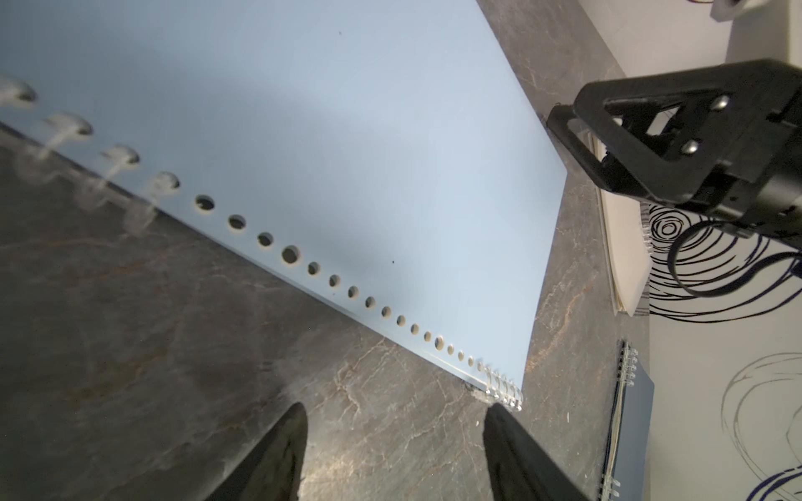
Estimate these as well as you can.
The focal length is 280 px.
Prompt: The light-blue notebook at [346, 152]: left or right of the hand? Return JSON.
Response: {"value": "left"}

Prompt: For the light-blue notebook at [346, 152], give the up-or-down offset from the gripper's boresight in the wrist image. Answer in cm. Round it. Return JSON. Use signs: + is up.
Response: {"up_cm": 7}

Prompt: Determine the axial distance between the fingertips and the light-blue notebook at [346, 152]. Answer in cm. Round it. Return JSON.
Response: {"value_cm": 6}

